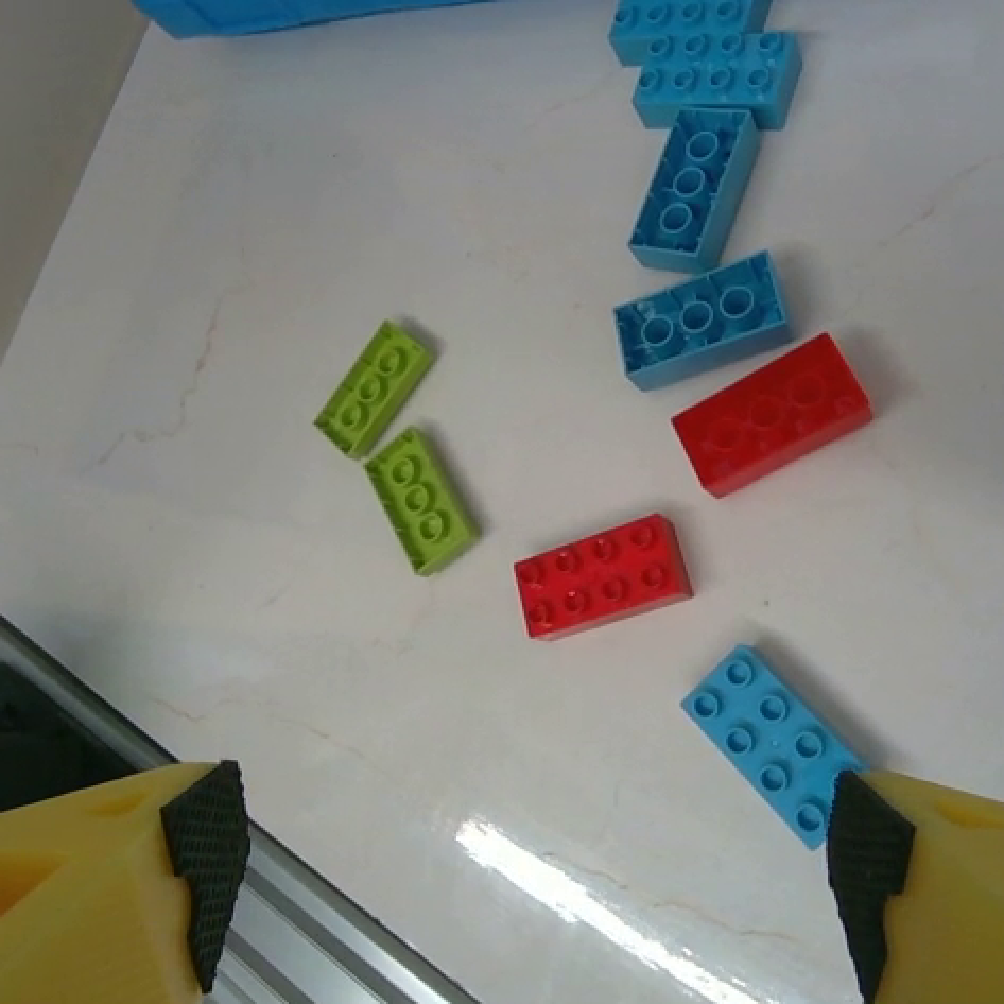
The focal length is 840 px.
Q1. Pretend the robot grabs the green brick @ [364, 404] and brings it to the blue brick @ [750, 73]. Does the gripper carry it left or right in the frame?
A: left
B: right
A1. B

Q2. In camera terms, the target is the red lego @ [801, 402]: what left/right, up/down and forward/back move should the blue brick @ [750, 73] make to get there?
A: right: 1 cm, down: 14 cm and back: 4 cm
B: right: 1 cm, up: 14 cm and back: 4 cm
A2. A

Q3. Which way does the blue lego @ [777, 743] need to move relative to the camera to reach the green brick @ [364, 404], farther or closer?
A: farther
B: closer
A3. A

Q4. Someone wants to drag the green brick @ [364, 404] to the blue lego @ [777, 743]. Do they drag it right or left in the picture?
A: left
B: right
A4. B

